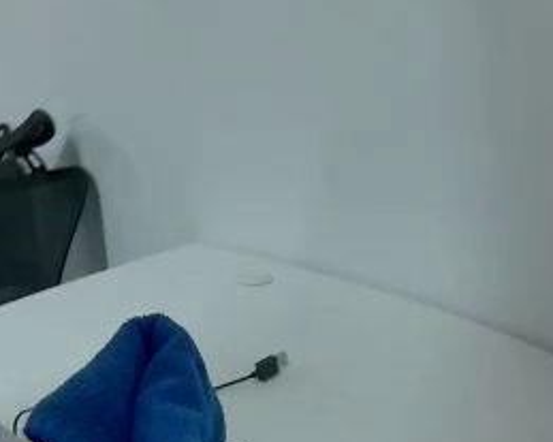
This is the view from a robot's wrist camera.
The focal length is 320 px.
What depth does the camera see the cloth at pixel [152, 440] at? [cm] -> It's about 7.0 cm away.
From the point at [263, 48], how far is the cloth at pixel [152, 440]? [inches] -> I'd say 20.3 in.
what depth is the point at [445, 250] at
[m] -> Roughly 0.391 m from the viewpoint.
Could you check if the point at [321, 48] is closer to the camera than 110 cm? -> Yes.
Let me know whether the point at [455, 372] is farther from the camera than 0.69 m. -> No.
